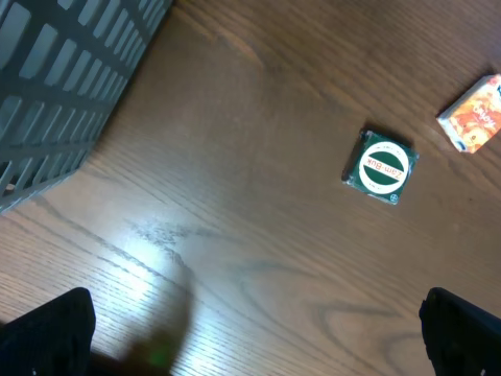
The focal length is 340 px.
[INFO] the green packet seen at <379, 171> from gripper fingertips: 0.304 m
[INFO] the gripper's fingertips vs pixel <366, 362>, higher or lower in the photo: higher
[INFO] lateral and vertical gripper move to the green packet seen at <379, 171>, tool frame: right by 0.133 m, down by 0.071 m
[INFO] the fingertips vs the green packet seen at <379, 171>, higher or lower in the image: lower
